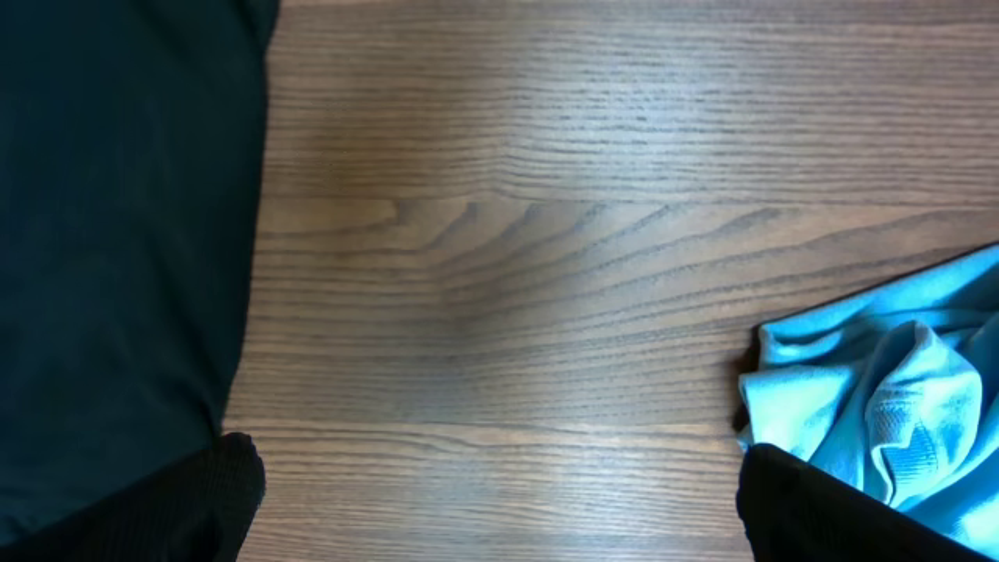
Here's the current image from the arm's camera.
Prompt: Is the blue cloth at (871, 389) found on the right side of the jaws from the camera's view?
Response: yep

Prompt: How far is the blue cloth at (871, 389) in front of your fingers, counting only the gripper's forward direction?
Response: 12.9 centimetres

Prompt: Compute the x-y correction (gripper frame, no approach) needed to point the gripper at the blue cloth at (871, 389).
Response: 18.3 centimetres right, 8.4 centimetres down

